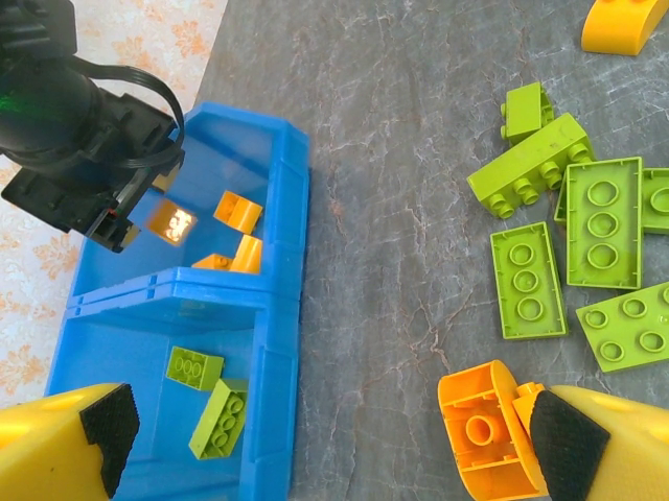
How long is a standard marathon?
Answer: About 42.2 km.
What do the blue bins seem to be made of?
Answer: Plastic.
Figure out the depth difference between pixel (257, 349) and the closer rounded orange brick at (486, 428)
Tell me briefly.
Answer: The gap is 9.2 cm.
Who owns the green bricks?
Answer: Can't tell from the photo.
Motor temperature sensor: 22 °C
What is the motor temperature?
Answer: The motor temperature is 22 °C.
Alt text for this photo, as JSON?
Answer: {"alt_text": "Green and orange toy bricks on a dark grey surface beside blue bins, with yellow and black gripper fingers at the bottom edges."}
